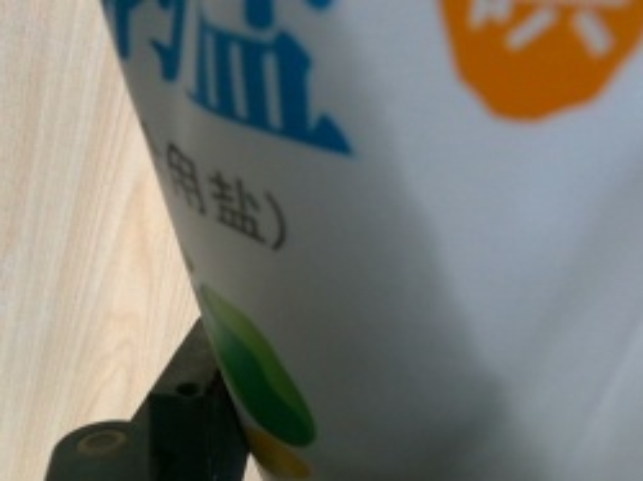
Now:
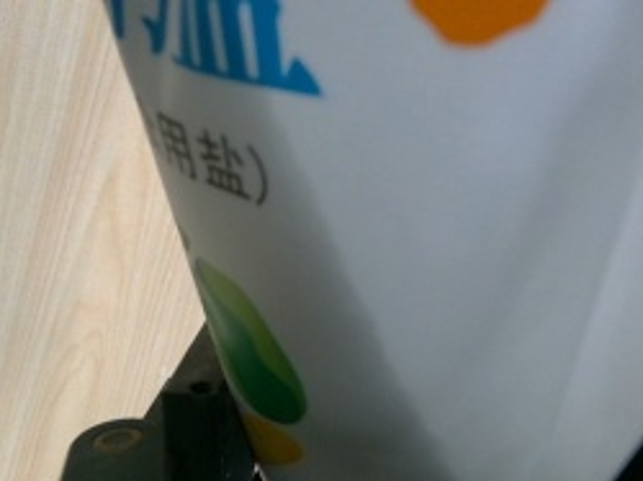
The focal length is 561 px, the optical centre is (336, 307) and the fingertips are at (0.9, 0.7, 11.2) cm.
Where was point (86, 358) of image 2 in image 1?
[118, 368]
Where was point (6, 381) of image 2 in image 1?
[41, 394]
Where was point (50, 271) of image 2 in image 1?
[81, 282]
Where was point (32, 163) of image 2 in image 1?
[61, 176]
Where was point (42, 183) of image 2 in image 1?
[71, 196]
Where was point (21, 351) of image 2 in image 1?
[55, 363]
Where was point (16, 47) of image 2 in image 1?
[43, 61]
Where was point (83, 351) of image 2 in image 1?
[115, 361]
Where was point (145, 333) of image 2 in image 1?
[174, 340]
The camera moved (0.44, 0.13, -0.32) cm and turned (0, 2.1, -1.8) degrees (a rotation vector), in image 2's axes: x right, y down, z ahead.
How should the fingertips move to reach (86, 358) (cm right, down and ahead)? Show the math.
Same point in image 1: (118, 368)
Lens distortion: small
Without the rotation = (118, 368) rotated by (0, -2.1, 1.8) degrees = (92, 362)
Parallax in x = 92 − 86 = 6 px, too small to triangulate
Depth ≈ 25.8 cm
Right of the camera = (x − centre x) × depth ÷ focal length = (86 − 336) × 25.8 ÷ 561 = -11.5 cm
Down from the camera = (y − centre y) × depth ÷ focal length = (358 − 307) × 25.8 ÷ 561 = 2.3 cm
From the fingertips = (right, down, depth) − fingertips = (-11.5, 2.3, 25.8) − (0.9, 0.7, 11.2) = (-12.4, 1.6, 14.6) cm
Between the fingers? no
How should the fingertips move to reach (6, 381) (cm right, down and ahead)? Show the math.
Same point in image 1: (41, 394)
Lens distortion: small
Without the rotation = (41, 394) rotated by (0, -2.1, 1.8) degrees = (12, 386)
Parallax in x = 12 − 6 = 6 px, too small to triangulate
Depth ≈ 21.7 cm
Right of the camera = (x − centre x) × depth ÷ focal length = (6 − 336) × 21.7 ÷ 561 = -12.8 cm
Down from the camera = (y − centre y) × depth ÷ focal length = (381 − 307) × 21.7 ÷ 561 = 2.9 cm
From the fingertips = (right, down, depth) − fingertips = (-12.8, 2.9, 21.7) − (0.9, 0.7, 11.2) = (-13.7, 2.2, 10.5) cm
Between the fingers? no
